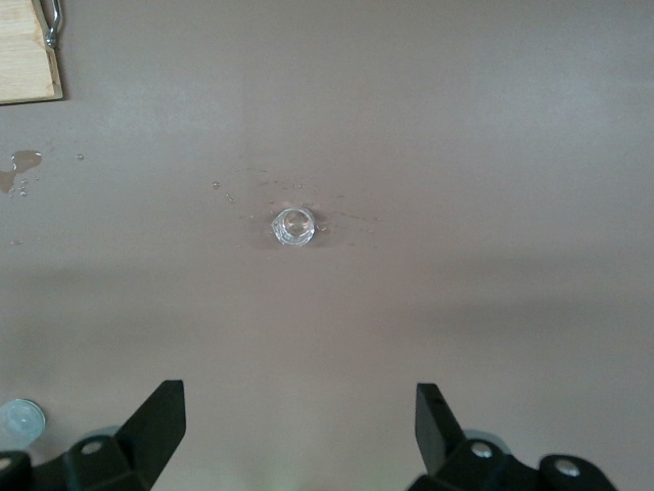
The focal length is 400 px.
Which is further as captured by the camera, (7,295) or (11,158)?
(7,295)

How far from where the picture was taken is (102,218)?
55.0 cm

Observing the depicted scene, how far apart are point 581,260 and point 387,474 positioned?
43.6cm

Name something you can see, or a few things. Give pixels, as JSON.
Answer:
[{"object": "small clear glass", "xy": [292, 226]}]

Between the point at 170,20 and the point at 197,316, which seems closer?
the point at 170,20

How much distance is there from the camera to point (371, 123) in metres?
0.517

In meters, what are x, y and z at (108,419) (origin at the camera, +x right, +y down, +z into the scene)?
(-0.346, 0.270, 0.614)

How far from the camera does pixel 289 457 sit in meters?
0.621

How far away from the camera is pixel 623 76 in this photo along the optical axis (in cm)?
49.8

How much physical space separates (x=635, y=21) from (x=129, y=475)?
0.667 metres

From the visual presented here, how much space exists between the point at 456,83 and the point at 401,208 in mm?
173

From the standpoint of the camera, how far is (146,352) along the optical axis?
0.590 metres

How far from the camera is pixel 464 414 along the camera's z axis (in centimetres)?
59.9

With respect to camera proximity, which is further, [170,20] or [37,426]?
[37,426]

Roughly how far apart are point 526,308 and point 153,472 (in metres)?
0.555

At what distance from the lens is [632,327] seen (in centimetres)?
56.6

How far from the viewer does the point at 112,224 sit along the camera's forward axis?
1.809ft

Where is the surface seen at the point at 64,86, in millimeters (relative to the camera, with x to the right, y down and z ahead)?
(-348, -212, 515)
